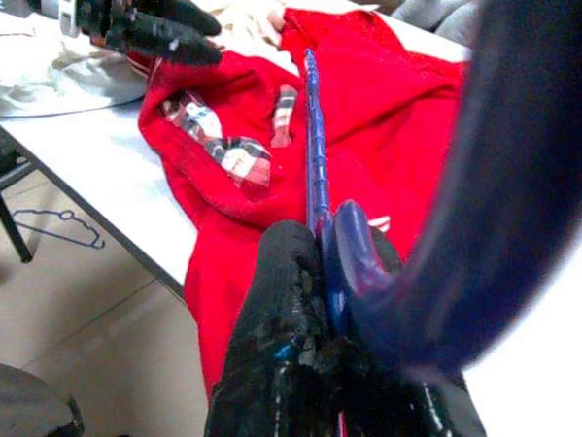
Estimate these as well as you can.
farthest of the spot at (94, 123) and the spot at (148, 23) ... The spot at (94, 123)
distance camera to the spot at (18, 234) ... 38.5 in
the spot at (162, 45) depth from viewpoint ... 11.2 in
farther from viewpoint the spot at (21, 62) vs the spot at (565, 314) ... The spot at (21, 62)
